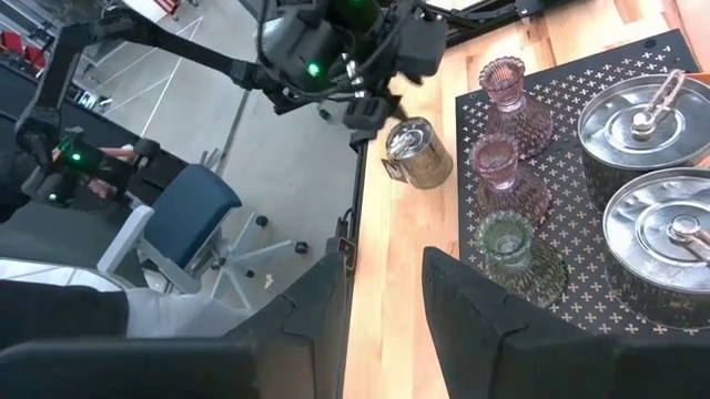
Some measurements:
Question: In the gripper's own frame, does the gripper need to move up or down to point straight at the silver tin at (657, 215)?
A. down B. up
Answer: A

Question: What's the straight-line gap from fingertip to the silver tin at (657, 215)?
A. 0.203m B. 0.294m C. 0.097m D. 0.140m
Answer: A

